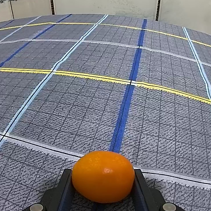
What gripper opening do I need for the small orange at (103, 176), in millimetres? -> 38 mm.
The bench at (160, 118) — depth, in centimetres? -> 16.5 cm.
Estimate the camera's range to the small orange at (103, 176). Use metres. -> 0.097 m.
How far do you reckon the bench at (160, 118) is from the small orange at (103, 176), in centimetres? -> 9.6 cm.
